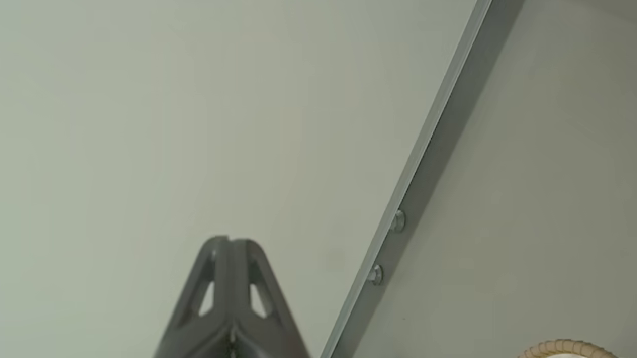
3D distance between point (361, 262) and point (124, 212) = 39.0 cm
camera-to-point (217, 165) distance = 67.7 cm
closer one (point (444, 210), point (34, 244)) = point (34, 244)
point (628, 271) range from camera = 53.6 cm
